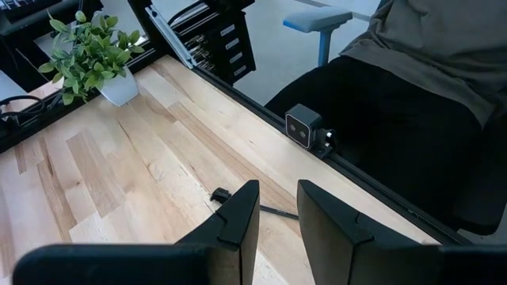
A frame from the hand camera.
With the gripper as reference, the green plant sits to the left.
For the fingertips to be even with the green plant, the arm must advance 34.1 centimetres.
